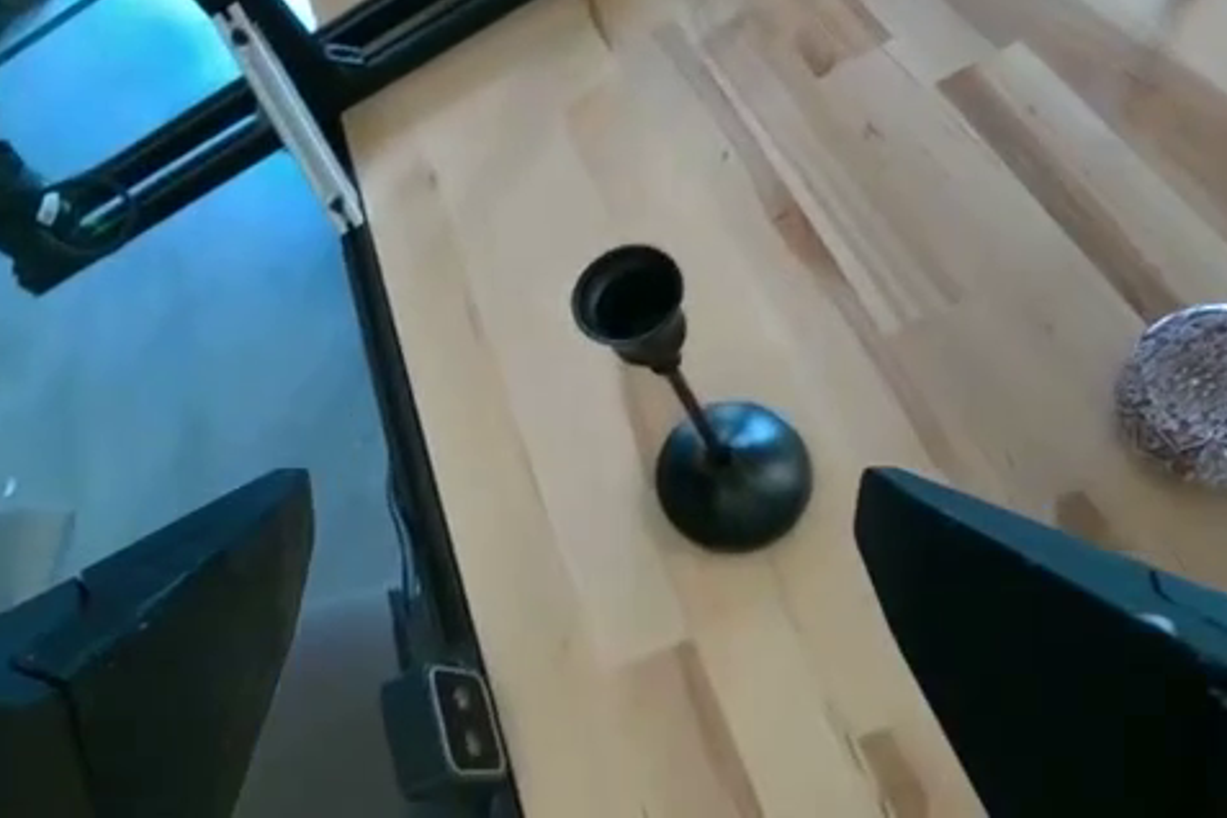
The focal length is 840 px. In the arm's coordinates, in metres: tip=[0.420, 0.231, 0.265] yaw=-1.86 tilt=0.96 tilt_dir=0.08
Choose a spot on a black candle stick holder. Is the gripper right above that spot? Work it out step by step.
Black candle stick holder: at (731, 461)
Where the gripper would land: (873, 703)
Error right in the picture ≈ -0.036 m
Error up in the picture ≈ 0.096 m
Picture right, in the arm's axes = (cos(yaw), sin(yaw)) = (cos(-1.86), sin(-1.86)) = (-0.285, -0.958)
Picture up, in the arm's axes = (-sin(yaw), cos(yaw)) = (0.958, -0.285)
Move = error right × picture right + error up × picture up = -0.036 × (-0.285, -0.958) + 0.096 × (0.958, -0.285) = (0.102, 0.007) m
New position = tip + move = (0.420, 0.231) + (0.102, 0.007) = (0.522, 0.238) m
Length of the move = √(0.102² + 0.007²) = 0.102 m
Lined up (within 0.02 m)? 0.102 ≥ 0.02, so no
